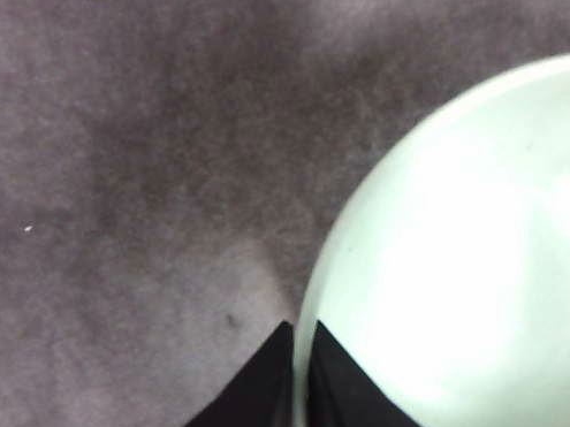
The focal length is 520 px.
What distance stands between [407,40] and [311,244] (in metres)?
0.068

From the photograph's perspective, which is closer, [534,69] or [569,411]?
[534,69]

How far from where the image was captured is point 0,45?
147 millimetres

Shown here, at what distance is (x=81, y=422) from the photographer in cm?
15.8

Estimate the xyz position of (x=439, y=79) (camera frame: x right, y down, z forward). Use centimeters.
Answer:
(4.7, -4.1, 15.7)

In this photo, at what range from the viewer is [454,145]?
135mm

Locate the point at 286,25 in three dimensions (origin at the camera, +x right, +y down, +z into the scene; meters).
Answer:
(0.000, -0.055, 0.152)

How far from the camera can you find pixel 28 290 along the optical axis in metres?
0.153

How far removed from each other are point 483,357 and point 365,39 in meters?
0.103

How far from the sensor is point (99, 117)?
0.151m

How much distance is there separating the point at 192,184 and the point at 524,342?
0.370 feet

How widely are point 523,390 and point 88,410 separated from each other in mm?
132

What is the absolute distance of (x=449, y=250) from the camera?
15.6 centimetres

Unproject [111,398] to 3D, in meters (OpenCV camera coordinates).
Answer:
(-0.052, 0.055, 0.158)

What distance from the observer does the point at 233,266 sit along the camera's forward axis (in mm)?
158

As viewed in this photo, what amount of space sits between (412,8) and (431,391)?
11.5 centimetres

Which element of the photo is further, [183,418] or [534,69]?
[183,418]

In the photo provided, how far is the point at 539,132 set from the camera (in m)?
0.134

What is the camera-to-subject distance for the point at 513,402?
159 mm

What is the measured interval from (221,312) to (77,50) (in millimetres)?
85

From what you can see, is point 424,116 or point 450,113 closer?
point 450,113
